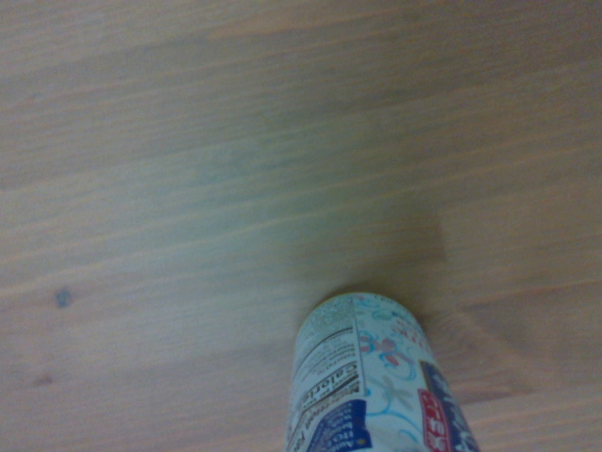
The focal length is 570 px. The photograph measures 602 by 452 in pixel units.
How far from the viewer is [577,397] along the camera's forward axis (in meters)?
0.293

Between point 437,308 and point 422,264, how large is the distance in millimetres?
24

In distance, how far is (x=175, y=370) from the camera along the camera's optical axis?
296mm

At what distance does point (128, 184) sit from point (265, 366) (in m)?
0.115

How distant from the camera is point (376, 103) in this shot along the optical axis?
26.0cm

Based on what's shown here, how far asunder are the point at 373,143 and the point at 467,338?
0.355 feet

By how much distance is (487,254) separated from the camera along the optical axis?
27.4 cm

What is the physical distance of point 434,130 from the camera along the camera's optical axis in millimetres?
262

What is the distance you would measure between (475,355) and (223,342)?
12.7 centimetres

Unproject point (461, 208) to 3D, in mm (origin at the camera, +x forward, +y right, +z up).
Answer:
(269, 75, 6)

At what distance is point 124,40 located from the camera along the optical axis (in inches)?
10.39

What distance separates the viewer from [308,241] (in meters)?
0.277

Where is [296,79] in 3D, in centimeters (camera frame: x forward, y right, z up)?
(26.0, -0.2, 6.4)

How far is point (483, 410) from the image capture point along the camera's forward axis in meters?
0.296

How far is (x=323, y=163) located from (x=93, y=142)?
110 mm

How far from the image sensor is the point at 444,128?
0.857 feet

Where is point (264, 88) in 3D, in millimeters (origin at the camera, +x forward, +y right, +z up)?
(266, -17, 61)

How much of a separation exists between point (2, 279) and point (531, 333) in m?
0.266
